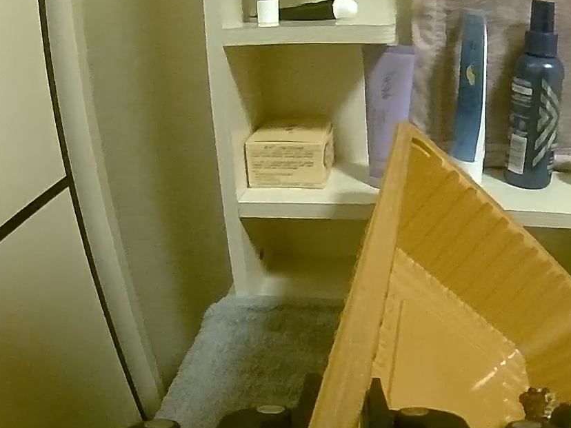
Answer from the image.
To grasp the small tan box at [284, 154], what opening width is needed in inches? 2.7
